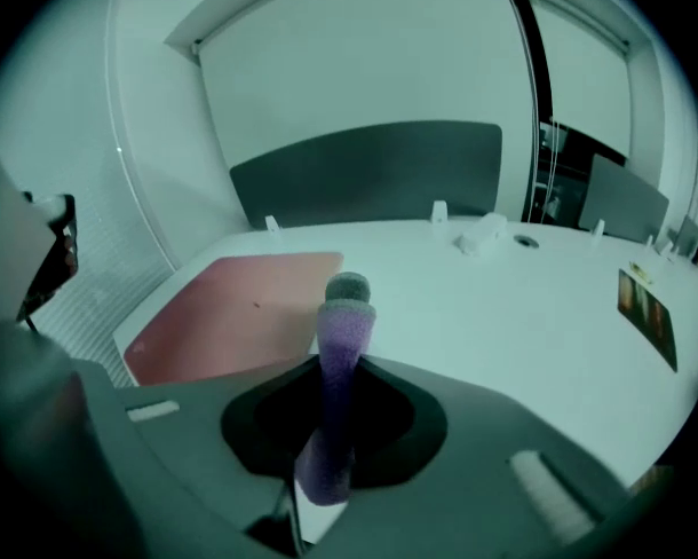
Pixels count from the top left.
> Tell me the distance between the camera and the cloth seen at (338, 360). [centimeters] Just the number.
8.6
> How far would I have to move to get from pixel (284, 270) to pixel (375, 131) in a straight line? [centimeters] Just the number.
40.1
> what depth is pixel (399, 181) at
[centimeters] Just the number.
40.7
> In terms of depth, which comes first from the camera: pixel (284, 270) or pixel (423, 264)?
pixel (423, 264)
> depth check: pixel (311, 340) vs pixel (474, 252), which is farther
pixel (474, 252)
